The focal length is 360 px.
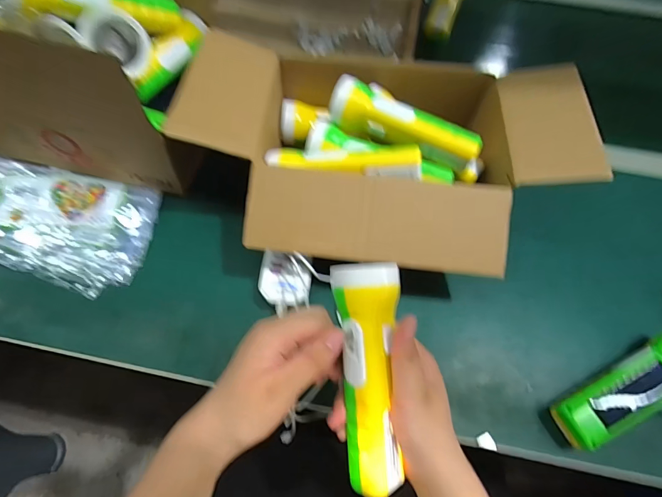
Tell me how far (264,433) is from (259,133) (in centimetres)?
28.5

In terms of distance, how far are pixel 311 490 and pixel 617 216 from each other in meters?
0.603

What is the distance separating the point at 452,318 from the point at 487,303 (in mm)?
47

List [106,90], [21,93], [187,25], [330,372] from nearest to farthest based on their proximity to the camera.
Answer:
[330,372] → [106,90] → [21,93] → [187,25]

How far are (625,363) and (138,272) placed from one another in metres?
0.532

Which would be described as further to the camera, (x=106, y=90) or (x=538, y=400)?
(x=538, y=400)

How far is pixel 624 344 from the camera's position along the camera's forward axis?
16.02 inches

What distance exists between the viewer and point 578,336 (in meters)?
0.413

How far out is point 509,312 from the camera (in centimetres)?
42.6

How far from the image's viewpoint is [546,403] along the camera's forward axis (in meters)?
0.373

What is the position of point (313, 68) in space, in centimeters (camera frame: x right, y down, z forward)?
(-2.3, -23.5, 47.7)

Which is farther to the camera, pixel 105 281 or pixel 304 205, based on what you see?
pixel 105 281

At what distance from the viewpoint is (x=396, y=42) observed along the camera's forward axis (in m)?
0.643

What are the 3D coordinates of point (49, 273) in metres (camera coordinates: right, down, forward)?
(-0.326, 0.029, 0.422)

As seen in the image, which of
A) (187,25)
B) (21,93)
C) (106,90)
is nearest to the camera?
(106,90)

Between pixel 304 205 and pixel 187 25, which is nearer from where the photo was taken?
pixel 304 205

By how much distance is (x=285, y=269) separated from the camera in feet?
1.319

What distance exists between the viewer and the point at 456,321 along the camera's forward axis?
0.418 m

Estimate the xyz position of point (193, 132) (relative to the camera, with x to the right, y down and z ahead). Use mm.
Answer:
(-135, -114, 358)

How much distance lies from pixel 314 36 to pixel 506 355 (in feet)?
1.925

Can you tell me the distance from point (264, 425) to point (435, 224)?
246 millimetres

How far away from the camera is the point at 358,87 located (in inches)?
15.78

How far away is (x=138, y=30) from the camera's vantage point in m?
0.320
